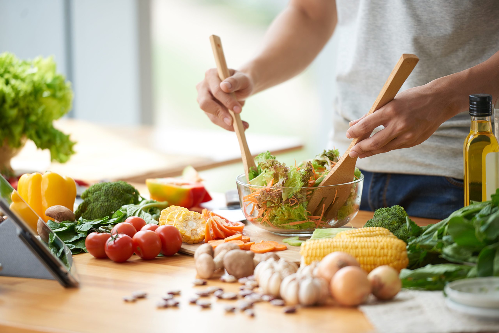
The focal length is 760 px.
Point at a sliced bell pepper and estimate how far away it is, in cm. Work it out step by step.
Position in the image: (176, 191)
Endpoints: (147, 186), (210, 197)
Size in the image = √((210 − 147)² + (197 − 186)²) = 64 px
True size ≈ 11.8 cm
Distance from the camera = focal length × true size ÷ size in the image = 760 × 11.8 ÷ 64 = 140.1 cm
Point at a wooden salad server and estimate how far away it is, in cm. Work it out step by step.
Position in the image: (347, 161)
Endpoints: (317, 215), (410, 55)
Size in the image = √((410 − 317)² + (215 − 55)²) = 185 px
True size ≈ 28.8 cm
Distance from the camera = focal length × true size ÷ size in the image = 760 × 28.8 ÷ 185 = 118.3 cm
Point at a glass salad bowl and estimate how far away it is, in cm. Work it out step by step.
Position in the image: (293, 207)
Endpoints: (241, 206), (358, 209)
Size in the image = √((358 − 241)² + (209 − 206)²) = 117 px
True size ≈ 18.3 cm
Distance from the camera = focal length × true size ÷ size in the image = 760 × 18.3 ÷ 117 = 118.9 cm
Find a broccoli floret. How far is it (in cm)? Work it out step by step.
Position in the image: (106, 199)
Endpoints: (74, 212), (136, 189)
Size in the image = √((136 − 74)² + (212 − 189)²) = 66 px
True size ≈ 11.2 cm
Distance from the camera = focal length × true size ÷ size in the image = 760 × 11.2 ÷ 66 = 129.0 cm
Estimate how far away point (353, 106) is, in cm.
149.1
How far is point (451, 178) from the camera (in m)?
1.39
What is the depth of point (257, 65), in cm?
151.1
